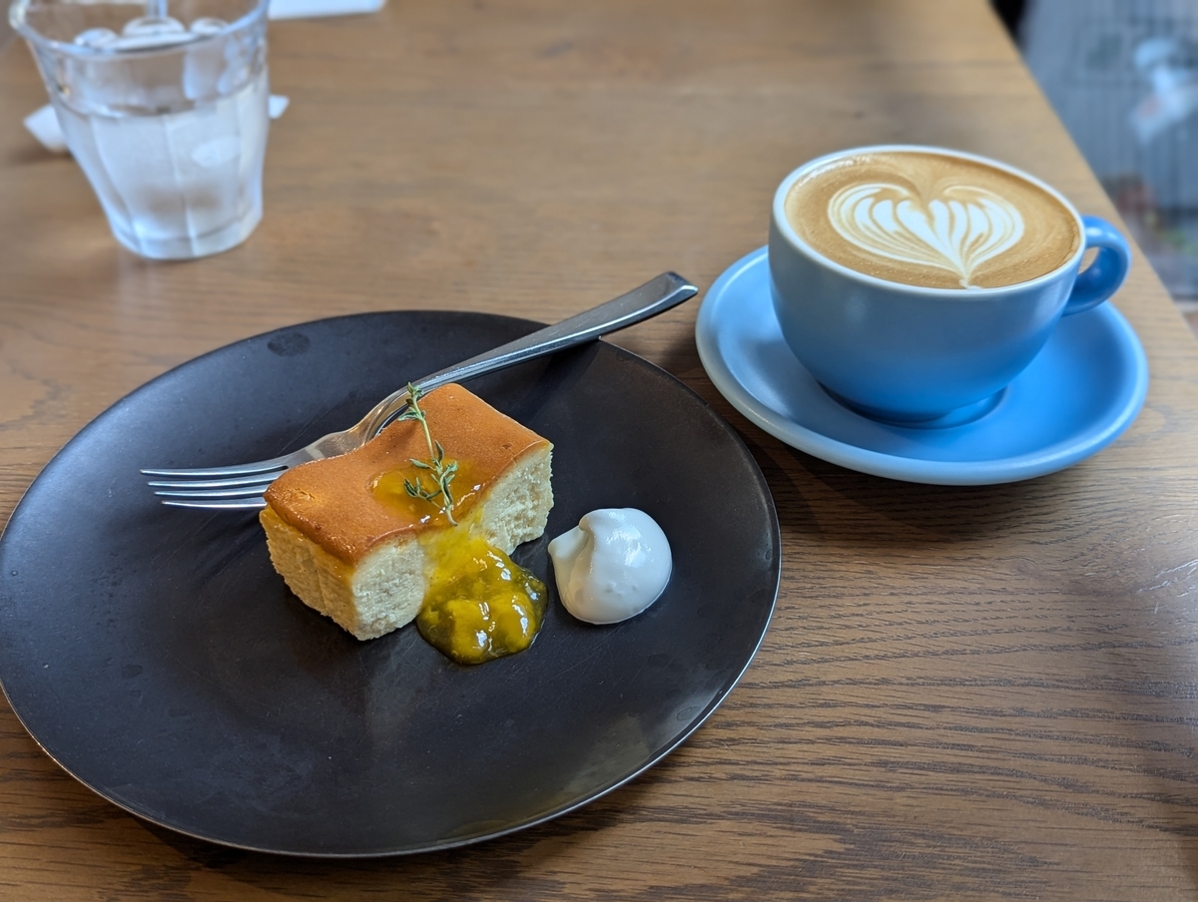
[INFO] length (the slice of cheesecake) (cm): 9
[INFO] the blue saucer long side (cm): 14
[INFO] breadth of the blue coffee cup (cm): 11
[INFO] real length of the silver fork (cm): 18
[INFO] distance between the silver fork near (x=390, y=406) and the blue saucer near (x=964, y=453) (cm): 18
